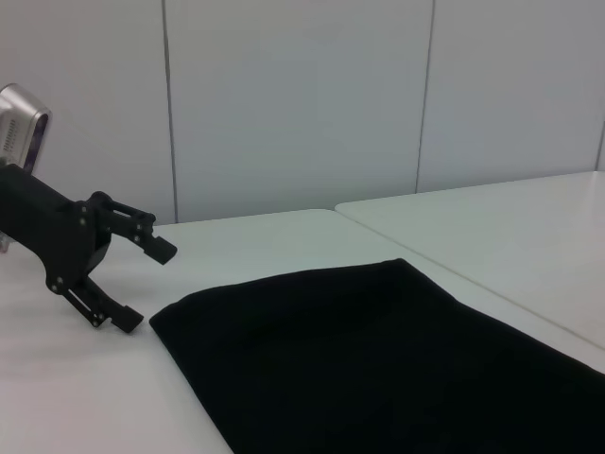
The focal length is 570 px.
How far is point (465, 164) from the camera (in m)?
0.98
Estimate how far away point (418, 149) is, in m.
0.93
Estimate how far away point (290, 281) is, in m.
0.55
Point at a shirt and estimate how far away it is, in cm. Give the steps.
Position in the image: (378, 359)
Opposite edges: (172, 356), (567, 356)
Apparent size = 567 - 172 = 395 px
Actual size ≈ 29.8 cm
Depth = focal length * actual size / apparent size = 570 * 29.8 / 395 = 43.0 cm
